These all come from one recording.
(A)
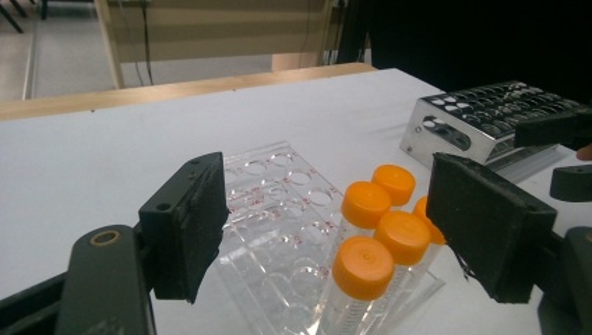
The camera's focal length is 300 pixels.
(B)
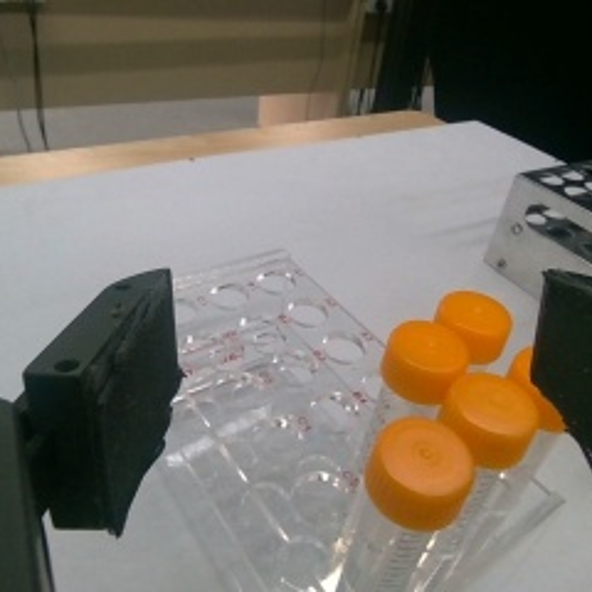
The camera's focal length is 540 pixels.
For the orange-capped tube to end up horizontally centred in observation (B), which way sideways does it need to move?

Left.

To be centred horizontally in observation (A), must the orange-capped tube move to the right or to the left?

Left.

